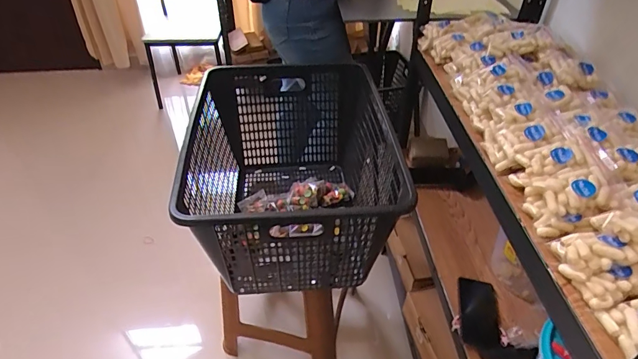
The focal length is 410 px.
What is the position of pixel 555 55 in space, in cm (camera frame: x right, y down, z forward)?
(45.8, -24.0, 79.4)

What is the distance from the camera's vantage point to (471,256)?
0.966 meters

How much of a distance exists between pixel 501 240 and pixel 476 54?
1.412 ft

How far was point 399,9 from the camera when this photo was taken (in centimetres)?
115.5

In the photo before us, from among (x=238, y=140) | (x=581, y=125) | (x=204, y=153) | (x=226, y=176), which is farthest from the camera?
(x=238, y=140)

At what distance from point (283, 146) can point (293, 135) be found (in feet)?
0.165

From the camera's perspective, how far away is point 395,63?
92.15 inches

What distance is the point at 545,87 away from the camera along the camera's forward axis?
75.3 cm

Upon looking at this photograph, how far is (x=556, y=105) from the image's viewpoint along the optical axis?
704mm

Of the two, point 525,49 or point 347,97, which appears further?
point 347,97

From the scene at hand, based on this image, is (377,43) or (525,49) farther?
(377,43)

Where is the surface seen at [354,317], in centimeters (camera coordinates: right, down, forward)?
(12.8, 49.5, 147.2)

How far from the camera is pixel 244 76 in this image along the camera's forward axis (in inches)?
43.93

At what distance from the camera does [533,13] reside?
3.425ft

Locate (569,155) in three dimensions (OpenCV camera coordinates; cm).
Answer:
(36.1, -3.4, 58.9)

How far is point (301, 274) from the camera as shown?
856 mm

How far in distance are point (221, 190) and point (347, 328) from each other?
0.750 meters

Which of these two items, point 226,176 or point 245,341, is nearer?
point 226,176

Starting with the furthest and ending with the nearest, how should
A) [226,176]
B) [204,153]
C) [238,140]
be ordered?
[238,140] → [226,176] → [204,153]

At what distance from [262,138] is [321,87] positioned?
240 millimetres

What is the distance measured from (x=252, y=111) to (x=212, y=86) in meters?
0.130

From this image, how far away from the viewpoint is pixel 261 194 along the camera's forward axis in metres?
1.132

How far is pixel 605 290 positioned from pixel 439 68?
64.0 cm
